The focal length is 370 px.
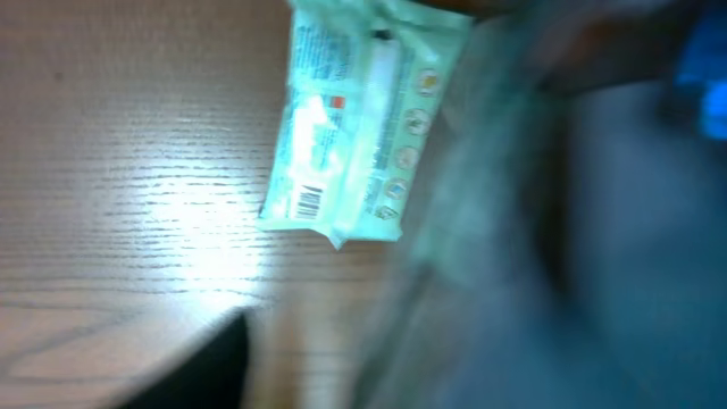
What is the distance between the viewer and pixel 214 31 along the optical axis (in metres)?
0.171

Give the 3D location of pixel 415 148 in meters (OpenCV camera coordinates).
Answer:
(0.028, -0.027, 0.185)

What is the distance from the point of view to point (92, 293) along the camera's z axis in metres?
0.222

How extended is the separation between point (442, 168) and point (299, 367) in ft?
0.599

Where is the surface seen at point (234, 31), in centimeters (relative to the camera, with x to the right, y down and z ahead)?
(-5.9, -8.1, 17.2)

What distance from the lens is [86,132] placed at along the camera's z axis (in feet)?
0.595

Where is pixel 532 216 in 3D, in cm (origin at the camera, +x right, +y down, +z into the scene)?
(10.8, 0.9, 23.1)

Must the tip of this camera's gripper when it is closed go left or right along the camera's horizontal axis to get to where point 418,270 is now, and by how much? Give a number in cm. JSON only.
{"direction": "right", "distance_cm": 4.0}

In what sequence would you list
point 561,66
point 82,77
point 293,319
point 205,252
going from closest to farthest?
1. point 82,77
2. point 561,66
3. point 205,252
4. point 293,319

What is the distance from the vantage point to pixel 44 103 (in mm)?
173

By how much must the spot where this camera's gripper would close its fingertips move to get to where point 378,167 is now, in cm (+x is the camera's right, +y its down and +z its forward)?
(1.0, -5.3, 9.3)

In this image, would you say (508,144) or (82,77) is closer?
(82,77)

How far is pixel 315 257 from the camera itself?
0.236 m

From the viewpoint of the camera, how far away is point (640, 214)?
0.677 ft

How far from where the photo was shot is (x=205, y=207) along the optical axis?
0.209 meters

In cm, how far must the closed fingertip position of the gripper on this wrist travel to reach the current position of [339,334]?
18.6

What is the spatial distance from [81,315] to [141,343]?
0.040m

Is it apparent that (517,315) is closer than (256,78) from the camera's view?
No

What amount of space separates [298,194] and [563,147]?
15.6cm

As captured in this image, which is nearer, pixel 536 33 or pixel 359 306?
pixel 536 33

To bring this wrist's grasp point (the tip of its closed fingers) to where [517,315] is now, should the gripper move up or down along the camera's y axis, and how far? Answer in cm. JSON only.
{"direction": "down", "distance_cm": 3.8}

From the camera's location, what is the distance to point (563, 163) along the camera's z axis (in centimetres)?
21.7

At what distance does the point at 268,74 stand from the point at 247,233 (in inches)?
3.66

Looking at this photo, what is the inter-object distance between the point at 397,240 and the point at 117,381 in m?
0.219

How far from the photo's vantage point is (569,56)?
0.642 ft

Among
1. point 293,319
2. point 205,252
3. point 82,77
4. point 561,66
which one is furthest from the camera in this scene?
point 293,319

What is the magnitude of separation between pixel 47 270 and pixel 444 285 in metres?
0.248
